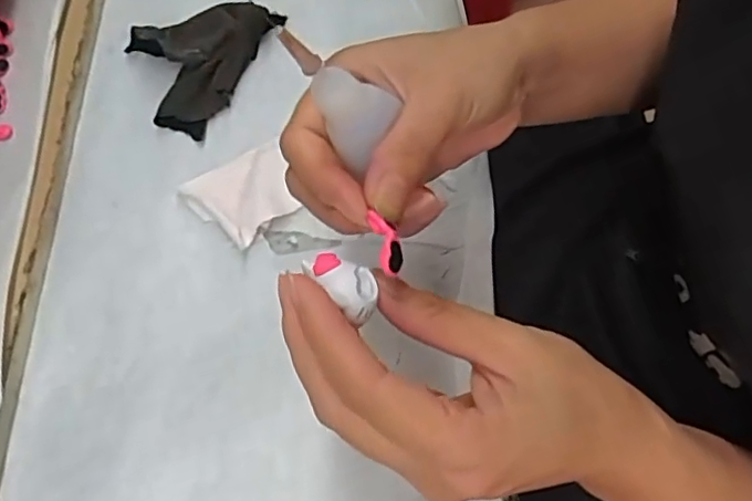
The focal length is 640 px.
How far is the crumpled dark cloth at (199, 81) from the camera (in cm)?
37.5
